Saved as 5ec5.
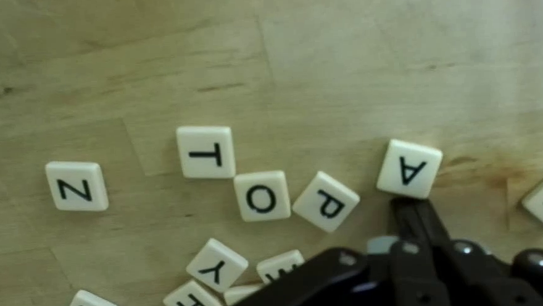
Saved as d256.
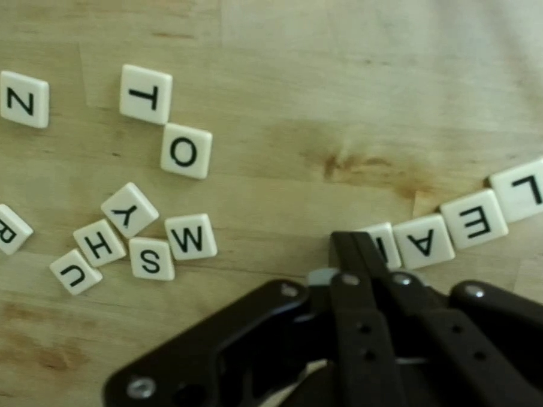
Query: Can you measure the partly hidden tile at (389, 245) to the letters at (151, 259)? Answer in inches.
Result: 4
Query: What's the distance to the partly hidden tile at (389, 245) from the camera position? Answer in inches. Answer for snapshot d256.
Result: 7
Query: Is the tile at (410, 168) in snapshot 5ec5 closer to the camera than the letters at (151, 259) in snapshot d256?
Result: yes
